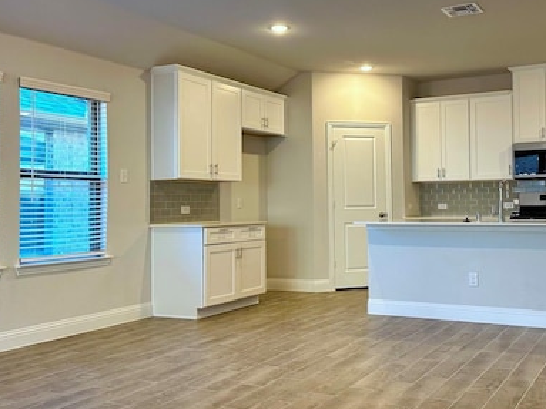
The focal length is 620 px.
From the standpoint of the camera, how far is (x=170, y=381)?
13.0 feet

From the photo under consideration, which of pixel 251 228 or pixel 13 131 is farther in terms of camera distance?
pixel 251 228

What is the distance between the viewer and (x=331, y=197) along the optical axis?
752 centimetres

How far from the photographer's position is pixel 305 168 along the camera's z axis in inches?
296

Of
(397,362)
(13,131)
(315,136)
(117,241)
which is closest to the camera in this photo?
(397,362)

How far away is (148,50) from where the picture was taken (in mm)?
5825

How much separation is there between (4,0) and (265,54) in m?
2.78

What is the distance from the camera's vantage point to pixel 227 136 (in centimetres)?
661

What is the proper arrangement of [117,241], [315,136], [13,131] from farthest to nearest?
[315,136]
[117,241]
[13,131]

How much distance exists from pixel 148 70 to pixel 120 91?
41 cm

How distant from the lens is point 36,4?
467cm

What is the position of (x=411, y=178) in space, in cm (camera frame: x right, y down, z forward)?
(178, -33, 788)

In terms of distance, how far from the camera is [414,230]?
569 cm

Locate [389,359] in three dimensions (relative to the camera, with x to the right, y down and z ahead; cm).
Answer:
(80, 105, 424)

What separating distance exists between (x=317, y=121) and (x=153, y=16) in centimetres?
278

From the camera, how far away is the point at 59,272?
5.36 metres

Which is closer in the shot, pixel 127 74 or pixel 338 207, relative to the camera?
pixel 127 74

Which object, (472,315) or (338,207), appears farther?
(338,207)

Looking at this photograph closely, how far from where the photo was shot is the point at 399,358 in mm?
4264

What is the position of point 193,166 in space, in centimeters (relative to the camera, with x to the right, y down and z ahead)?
(-77, -38, 618)

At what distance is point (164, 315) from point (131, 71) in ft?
7.70

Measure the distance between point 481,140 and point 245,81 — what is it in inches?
115

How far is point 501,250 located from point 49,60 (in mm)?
4122
